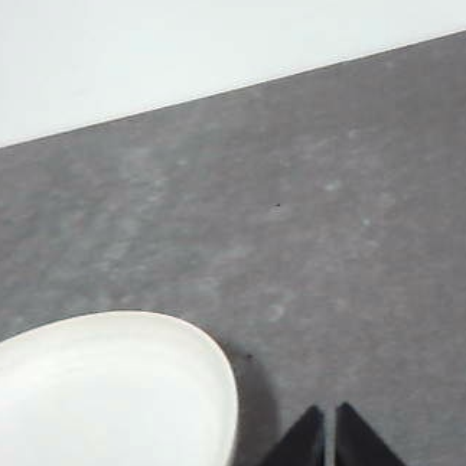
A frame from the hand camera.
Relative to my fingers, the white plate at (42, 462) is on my left.
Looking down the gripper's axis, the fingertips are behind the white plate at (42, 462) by 148 millimetres.
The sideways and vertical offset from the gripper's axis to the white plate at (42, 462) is 133 millimetres left and 121 millimetres down.
